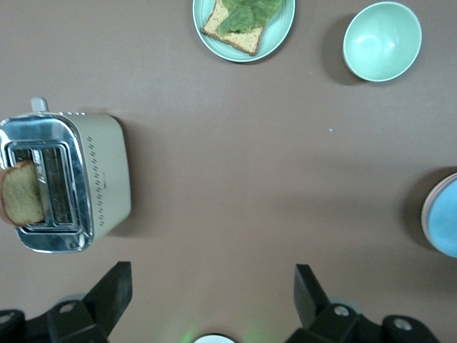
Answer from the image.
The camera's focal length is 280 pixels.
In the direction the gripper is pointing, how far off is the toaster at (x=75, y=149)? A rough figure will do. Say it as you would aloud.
thirty centimetres
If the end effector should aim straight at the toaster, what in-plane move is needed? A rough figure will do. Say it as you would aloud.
left by twenty-five centimetres, then up by eight centimetres
